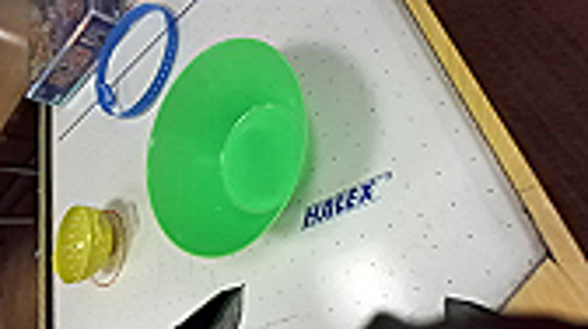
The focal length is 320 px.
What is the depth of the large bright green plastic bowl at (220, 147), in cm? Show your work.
Actual size ≈ 17.0 cm
Edge pixels: (148, 147), (302, 147)
Size in the image = 302 - 148 = 154 px
Depth = focal length × actual size / size in the image = 320 × 17.0 / 154 = 35.3 cm
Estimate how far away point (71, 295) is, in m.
0.52
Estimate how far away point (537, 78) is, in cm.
80.6
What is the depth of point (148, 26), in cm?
51.7
